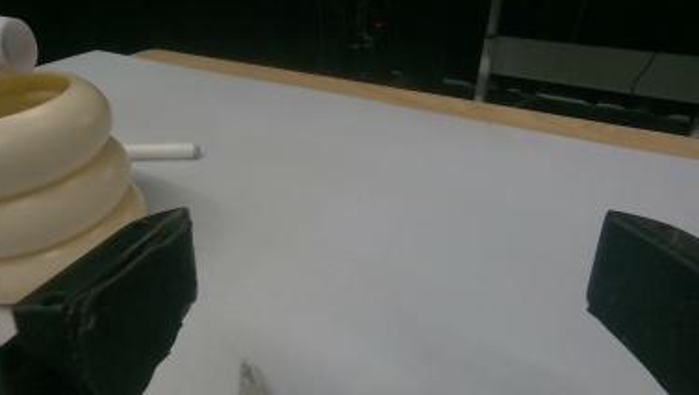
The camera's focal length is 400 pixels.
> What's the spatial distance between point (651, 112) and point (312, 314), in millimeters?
1990
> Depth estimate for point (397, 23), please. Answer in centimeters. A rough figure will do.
192
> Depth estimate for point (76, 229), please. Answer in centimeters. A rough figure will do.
20
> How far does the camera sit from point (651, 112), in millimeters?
1672
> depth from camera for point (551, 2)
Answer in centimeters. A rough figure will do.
146
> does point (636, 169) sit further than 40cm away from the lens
no
